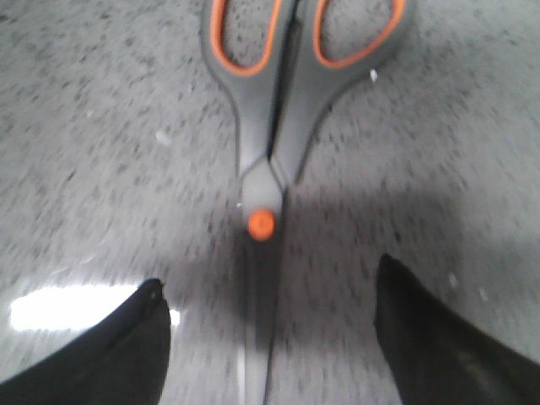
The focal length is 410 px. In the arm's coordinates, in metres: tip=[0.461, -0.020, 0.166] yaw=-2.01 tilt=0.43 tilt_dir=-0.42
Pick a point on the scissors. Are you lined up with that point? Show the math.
Scissors: pixel (282, 94)
Spot straight below the gripper: (278, 283)
Error right in the picture ≈ 0.004 m
Error up in the picture ≈ 0.072 m
Picture right, in the arm's axes = (cos(yaw), sin(yaw)) = (cos(-2.01), sin(-2.01)) = (-0.425, -0.905)
Picture up, in the arm's axes = (-sin(yaw), cos(yaw)) = (0.905, -0.425)
Move = error right * picture right + error up * picture up = 0.004 * (-0.425, -0.905) + 0.072 * (0.905, -0.425) = (0.063, -0.034) m
Goal = tip + move = (0.461, -0.020) + (0.063, -0.034) = (0.524, -0.054) m
Length of the move = sqrt(0.063^2 + (-0.034)^2) = 0.072 m
Lined up (within 0.02 m)? 0.072 >= 0.02, so no
